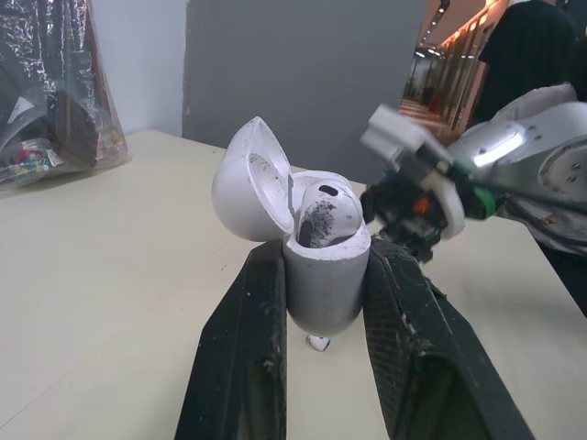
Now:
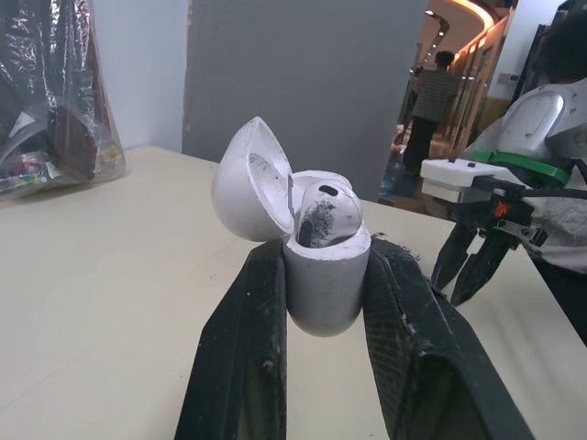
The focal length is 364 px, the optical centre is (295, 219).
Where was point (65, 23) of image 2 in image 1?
[61, 1]
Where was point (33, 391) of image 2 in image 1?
[55, 389]
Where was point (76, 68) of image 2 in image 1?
[74, 49]
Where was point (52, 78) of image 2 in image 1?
[50, 61]
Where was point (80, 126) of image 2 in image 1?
[80, 111]
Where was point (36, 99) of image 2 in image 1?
[34, 83]
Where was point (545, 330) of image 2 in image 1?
[557, 317]
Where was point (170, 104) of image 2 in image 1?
[169, 87]
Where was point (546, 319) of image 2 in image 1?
[557, 306]
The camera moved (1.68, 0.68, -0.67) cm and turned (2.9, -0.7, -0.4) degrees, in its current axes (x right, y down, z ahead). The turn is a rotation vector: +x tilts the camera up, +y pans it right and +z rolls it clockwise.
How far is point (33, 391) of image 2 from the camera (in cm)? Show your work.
Same point in image 1: (55, 389)
Lens distortion: small
Corrected for the turn = (55, 389) rotated by (-2.9, 0.7, 0.4) degrees = (54, 409)
Parallax in x = 54 - 33 = 21 px
Pixels from centre = 54 - 295 = -241 px
Depth = (focal length * move right - pixels from centre * move ahead) / parallax = (364 * 1.68 - (-241) * (-0.67)) / 21 = (611.52 - 161.47) / 21 = 450.05 / 21 = 21.4 cm
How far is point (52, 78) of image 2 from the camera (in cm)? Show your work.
Same point in image 1: (50, 61)
Lens distortion: small
Corrected for the turn = (50, 61) rotated by (-2.9, 0.7, 0.4) degrees = (62, 82)
Parallax in x = 62 - 52 = 10 px
Pixels from centre = 62 - 295 = -233 px
Depth = (focal length * move right - pixels from centre * move ahead) / parallax = (364 * 1.68 - (-233) * (-0.67)) / 10 = (611.52 - 156.11) / 10 = 455.41 / 10 = 45.5 cm
